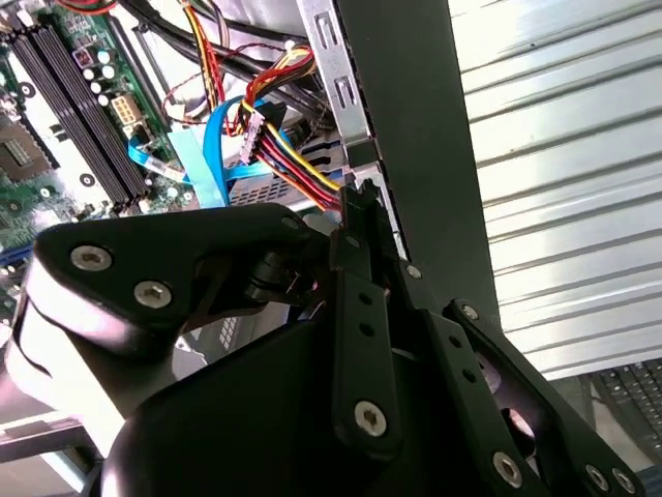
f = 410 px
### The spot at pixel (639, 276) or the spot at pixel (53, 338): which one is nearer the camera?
spot at pixel (53, 338)

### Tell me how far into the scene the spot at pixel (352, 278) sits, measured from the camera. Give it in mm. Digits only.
100

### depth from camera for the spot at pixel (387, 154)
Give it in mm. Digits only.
164

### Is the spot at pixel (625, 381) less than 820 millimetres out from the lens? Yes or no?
yes

